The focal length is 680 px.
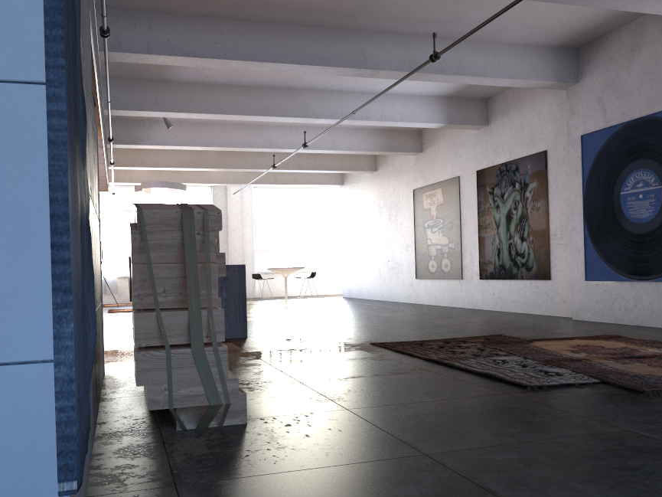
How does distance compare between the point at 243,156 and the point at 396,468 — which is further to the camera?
the point at 243,156

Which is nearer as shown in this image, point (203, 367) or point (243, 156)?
point (203, 367)

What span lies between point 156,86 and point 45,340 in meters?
9.90

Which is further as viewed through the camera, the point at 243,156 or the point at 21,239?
the point at 243,156

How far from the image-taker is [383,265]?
1791 cm

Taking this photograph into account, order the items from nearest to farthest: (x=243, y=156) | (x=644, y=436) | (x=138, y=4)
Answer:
(x=644, y=436) → (x=138, y=4) → (x=243, y=156)

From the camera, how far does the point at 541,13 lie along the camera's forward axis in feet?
27.9

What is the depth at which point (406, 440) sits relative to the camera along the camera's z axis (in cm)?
329

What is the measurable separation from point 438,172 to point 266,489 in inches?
500

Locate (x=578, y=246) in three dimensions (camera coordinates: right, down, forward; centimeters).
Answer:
(365, -2, 994)

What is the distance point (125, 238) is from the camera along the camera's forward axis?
71.4 feet

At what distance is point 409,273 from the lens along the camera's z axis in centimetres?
1632

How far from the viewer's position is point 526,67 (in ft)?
31.8

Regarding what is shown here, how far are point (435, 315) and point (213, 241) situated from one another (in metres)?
8.36

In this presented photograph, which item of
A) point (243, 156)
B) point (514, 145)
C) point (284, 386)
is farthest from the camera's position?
point (243, 156)

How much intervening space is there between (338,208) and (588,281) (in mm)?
14944

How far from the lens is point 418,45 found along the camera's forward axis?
920 centimetres

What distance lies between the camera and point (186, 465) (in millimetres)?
2983

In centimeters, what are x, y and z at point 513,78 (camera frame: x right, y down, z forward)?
(257, -240, 962)

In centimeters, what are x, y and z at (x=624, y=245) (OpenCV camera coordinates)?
(393, -4, 901)

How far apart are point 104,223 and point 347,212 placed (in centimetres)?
770

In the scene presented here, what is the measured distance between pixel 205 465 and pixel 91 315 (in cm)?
102

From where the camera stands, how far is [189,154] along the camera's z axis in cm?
1683
